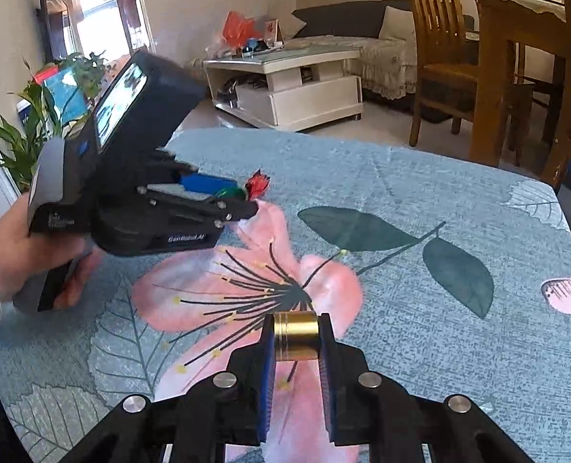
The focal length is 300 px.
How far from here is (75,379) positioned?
153mm

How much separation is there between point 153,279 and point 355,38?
8.602 ft

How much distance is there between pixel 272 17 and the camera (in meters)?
2.99

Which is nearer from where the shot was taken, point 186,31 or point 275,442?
point 275,442

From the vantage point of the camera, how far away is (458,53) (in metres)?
1.09

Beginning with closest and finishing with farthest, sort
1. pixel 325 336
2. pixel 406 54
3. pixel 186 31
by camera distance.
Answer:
pixel 325 336 → pixel 406 54 → pixel 186 31

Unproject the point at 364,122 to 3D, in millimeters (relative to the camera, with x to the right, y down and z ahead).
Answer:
(455, -643, 1608)

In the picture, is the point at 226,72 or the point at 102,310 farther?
the point at 226,72

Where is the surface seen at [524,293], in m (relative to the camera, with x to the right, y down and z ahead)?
(0.163, 0.040, 0.150)

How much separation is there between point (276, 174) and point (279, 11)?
12.501 feet

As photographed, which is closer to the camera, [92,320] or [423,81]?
[92,320]

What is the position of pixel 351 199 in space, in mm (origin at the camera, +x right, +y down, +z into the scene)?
(58, -28, 256)

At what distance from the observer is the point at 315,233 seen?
8.97 inches

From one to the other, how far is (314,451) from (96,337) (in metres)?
0.17

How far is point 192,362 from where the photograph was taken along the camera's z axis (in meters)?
0.16

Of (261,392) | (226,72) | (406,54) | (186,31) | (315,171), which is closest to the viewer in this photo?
(261,392)

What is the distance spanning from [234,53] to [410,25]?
4.378 feet

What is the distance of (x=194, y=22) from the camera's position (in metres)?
2.70

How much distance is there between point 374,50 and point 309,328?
6.582ft

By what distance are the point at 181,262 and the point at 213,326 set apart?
73 mm

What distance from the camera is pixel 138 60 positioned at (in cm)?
14.1

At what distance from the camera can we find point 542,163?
110.4cm

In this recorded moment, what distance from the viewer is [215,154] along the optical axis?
0.37 m
